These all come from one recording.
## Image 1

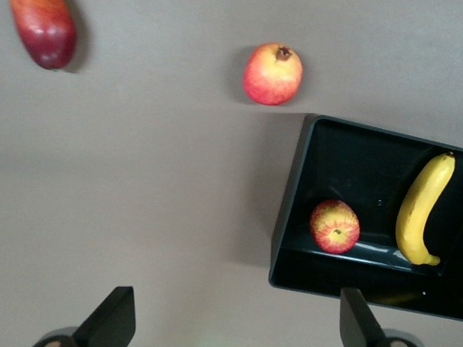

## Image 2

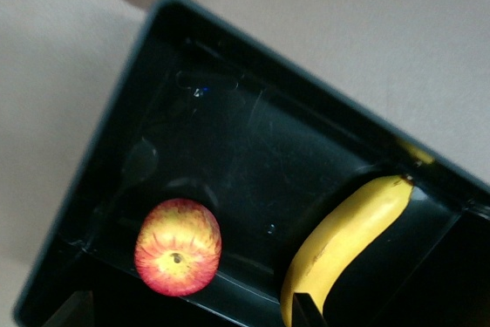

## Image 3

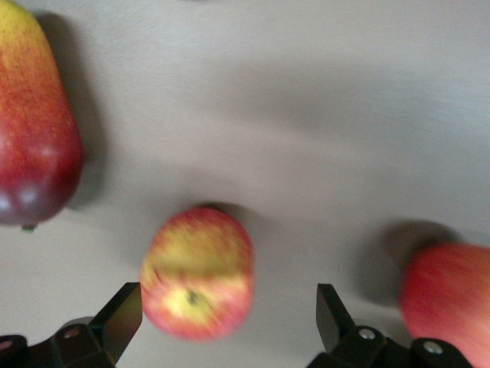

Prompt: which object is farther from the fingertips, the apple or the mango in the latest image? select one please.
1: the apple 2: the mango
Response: 2

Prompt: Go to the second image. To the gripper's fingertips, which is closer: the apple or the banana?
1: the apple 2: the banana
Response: 1

